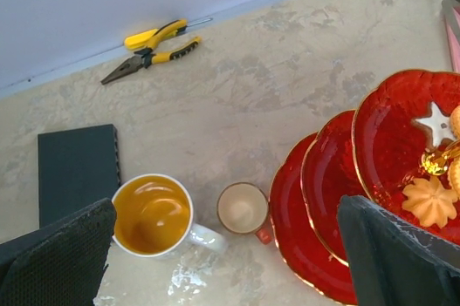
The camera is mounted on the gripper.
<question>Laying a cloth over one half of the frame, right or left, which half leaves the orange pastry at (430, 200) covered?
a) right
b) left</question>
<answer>a) right</answer>
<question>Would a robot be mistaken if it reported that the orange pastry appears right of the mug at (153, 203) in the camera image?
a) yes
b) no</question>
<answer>b) no</answer>
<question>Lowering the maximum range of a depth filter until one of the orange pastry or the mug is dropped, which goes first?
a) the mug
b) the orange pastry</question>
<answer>a) the mug</answer>
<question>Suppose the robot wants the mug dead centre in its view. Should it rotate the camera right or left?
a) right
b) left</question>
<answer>b) left</answer>
